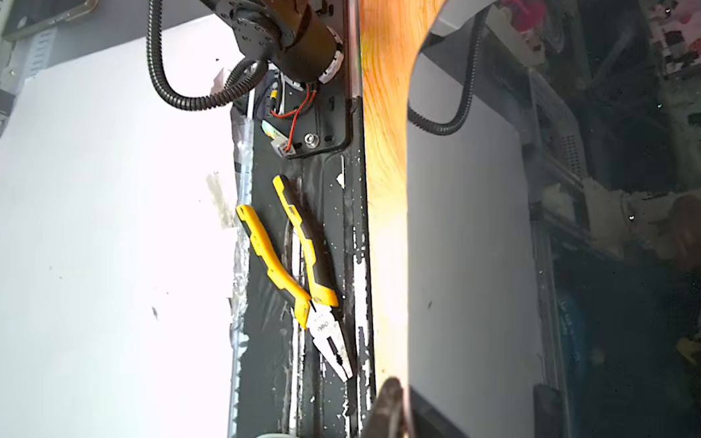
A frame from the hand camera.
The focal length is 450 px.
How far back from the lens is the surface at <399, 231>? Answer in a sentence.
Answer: The depth of the surface at <399, 231> is 38.6 cm.
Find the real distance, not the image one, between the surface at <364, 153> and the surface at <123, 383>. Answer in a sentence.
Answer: The surface at <123, 383> lies at a distance from the surface at <364, 153> of about 28.8 cm.
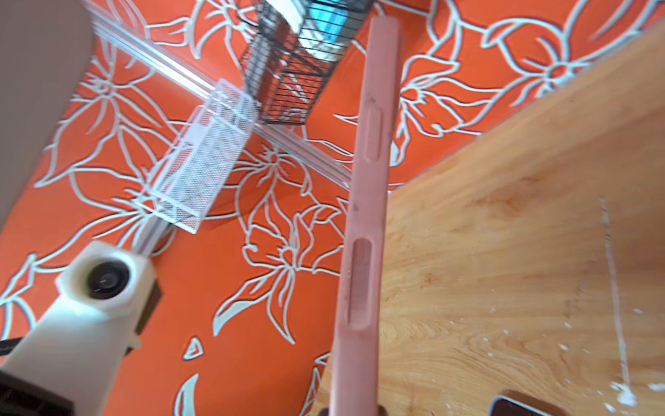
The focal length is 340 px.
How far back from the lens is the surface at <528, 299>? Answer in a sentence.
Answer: The depth of the surface at <528, 299> is 33.2 cm.
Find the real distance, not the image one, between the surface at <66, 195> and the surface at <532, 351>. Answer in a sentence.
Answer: The surface at <532, 351> lies at a distance from the surface at <66, 195> of about 79.2 cm.
